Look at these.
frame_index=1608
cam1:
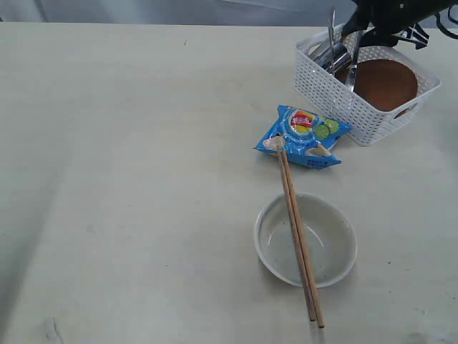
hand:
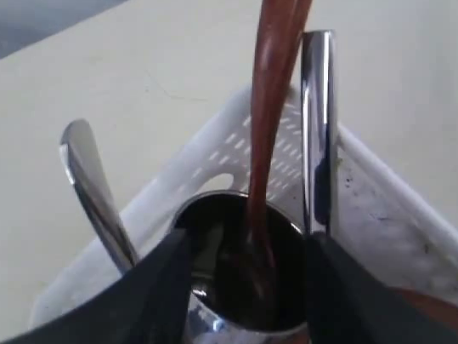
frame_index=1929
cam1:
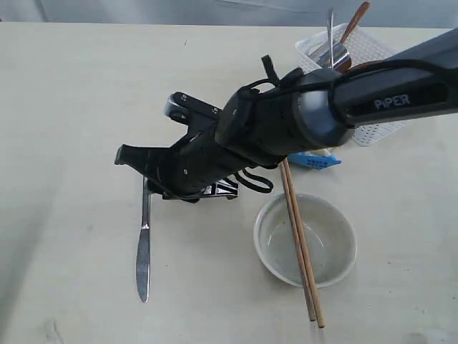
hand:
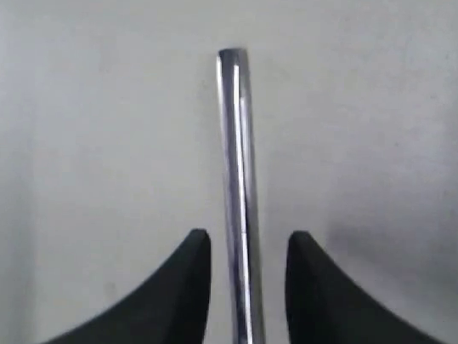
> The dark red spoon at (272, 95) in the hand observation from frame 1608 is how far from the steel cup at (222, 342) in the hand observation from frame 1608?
8.2 centimeters
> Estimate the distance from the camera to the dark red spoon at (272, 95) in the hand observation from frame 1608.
12.5 centimeters
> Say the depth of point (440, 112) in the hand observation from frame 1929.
11.4 centimeters
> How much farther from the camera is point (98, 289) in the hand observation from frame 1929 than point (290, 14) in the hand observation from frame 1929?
7.7 centimeters
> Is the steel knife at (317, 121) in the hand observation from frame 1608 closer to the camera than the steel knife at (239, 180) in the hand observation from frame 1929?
yep
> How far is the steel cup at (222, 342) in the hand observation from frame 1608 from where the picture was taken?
14.2 centimeters
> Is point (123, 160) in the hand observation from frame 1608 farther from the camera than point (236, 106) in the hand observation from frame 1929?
yep
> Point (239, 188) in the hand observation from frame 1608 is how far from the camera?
18.6 centimeters
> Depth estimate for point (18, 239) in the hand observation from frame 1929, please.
25.2 centimeters
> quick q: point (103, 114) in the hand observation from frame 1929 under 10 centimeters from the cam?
nope
